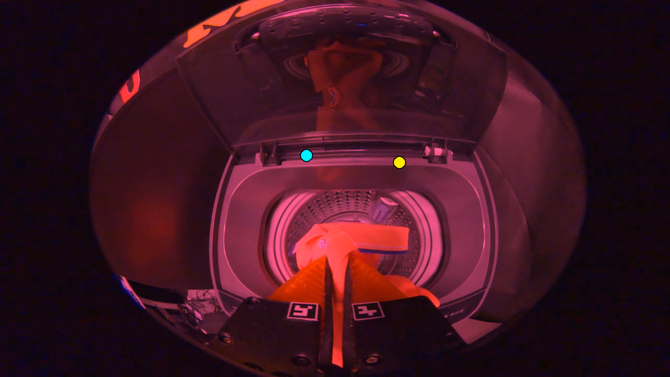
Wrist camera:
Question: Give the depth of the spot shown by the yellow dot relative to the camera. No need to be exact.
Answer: 20 centimetres

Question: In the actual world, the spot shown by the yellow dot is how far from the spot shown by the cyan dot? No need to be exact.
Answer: 12 centimetres

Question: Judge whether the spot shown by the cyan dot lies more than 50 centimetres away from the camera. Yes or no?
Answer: no

